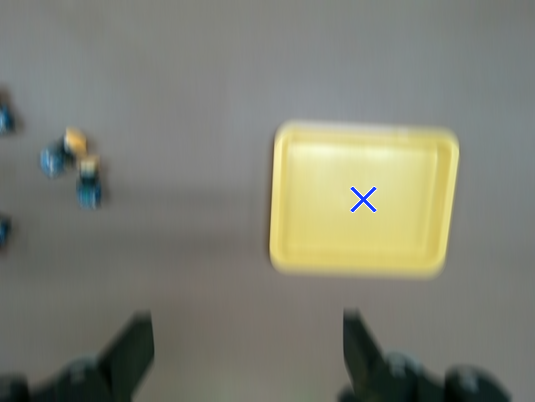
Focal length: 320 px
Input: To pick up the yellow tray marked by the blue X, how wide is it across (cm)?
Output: 33.3
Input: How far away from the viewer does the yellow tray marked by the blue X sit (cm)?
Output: 61.1
